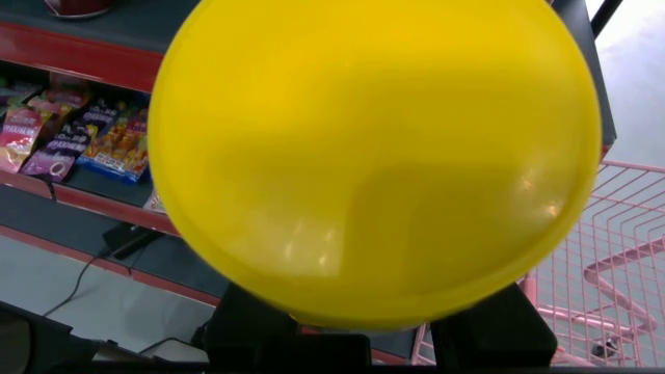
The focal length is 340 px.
Prompt: For this image, determine the depth of the spot at pixel column 122, row 265. Give it in millimeters.
Response: Estimated at 1069 millimeters.

Prompt: In this picture, how far from the camera is the spot at pixel column 277, row 90, in millimeters?
Response: Roughly 77 millimeters.

Prompt: Report the depth value at the spot at pixel column 398, row 341. Give it in millimeters.
Response: About 929 millimeters.

Prompt: How much distance separates the camera from the spot at pixel column 133, row 326, in millimeters?
Response: Depth: 1068 millimeters.

Prompt: At what distance from the camera does the spot at pixel column 246, row 320 appear, in millimeters?
Response: About 77 millimeters.

Prompt: Work out how far the spot at pixel column 189, row 108 is from the camera's viewpoint. Give it in millimeters.
Response: It's about 75 millimeters away.

Prompt: Between the spot at pixel column 398, row 341 and the spot at pixel column 189, row 108, how far is it, in millimeters?
Response: Estimated: 985 millimeters.

Prompt: Is the spot at pixel column 270, row 51 less than 190 millimeters from the camera? Reply YES or NO.
Response: YES.

